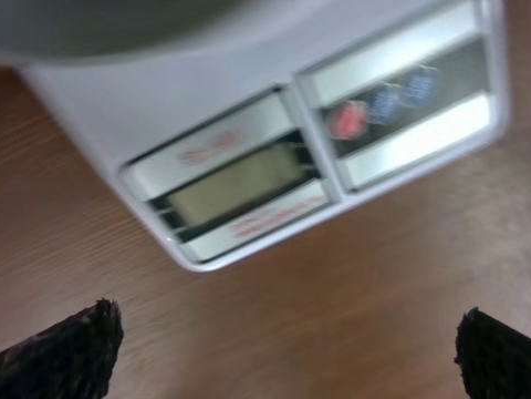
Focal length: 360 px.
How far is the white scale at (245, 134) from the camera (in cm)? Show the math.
Real size ≈ 15.7 cm
Opposite edges: (100, 173), (506, 66)
Apparent size = √((506 - 100)² + (173 - 66)²) = 420 px
Depth = focal length × real size / apparent size = 360 × 15.7 / 420 = 13.5 cm
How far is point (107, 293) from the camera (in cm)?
17.6
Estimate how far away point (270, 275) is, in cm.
18.4
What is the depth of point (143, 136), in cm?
12.6
